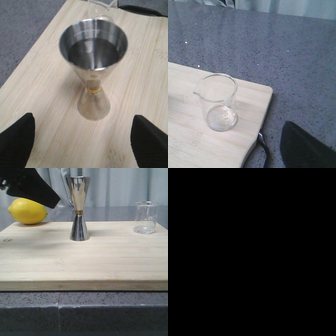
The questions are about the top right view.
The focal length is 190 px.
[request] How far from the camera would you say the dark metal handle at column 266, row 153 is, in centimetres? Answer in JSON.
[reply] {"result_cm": 23.6}
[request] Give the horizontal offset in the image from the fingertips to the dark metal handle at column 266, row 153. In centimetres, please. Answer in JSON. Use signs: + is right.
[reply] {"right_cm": 4.9}
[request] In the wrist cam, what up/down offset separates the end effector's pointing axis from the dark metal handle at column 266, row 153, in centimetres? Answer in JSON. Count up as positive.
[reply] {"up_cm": -9.2}
